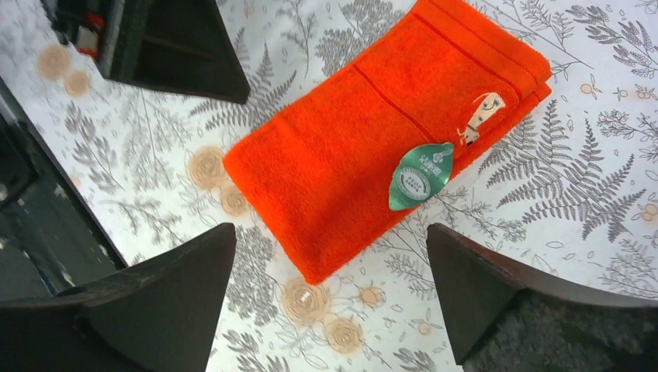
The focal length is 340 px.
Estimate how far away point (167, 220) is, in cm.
30.7
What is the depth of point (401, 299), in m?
0.270
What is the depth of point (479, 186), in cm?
27.5
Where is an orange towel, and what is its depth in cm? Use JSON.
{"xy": [311, 166], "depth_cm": 27.6}
